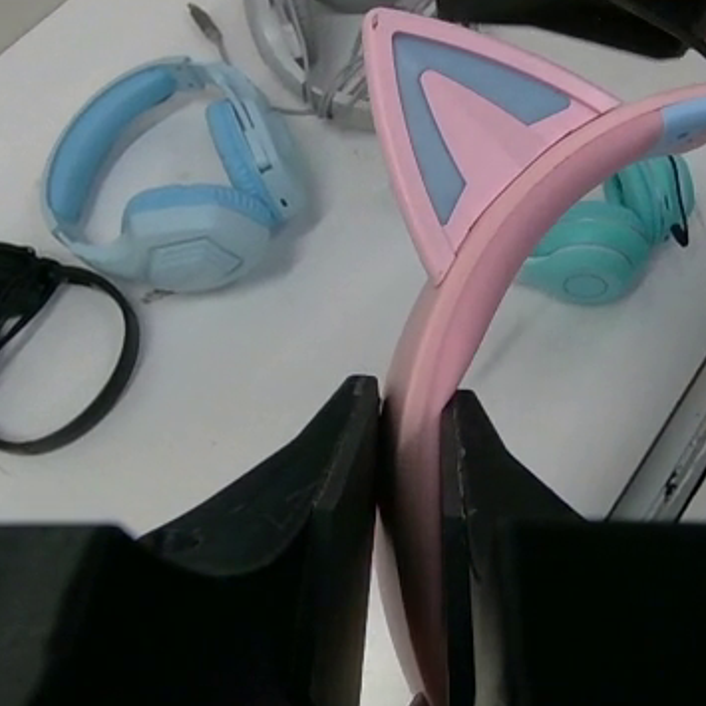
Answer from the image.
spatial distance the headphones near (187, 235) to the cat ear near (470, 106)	44.9 cm
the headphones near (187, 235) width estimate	18.2 cm
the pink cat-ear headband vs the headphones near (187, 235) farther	The headphones
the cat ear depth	14.1 cm
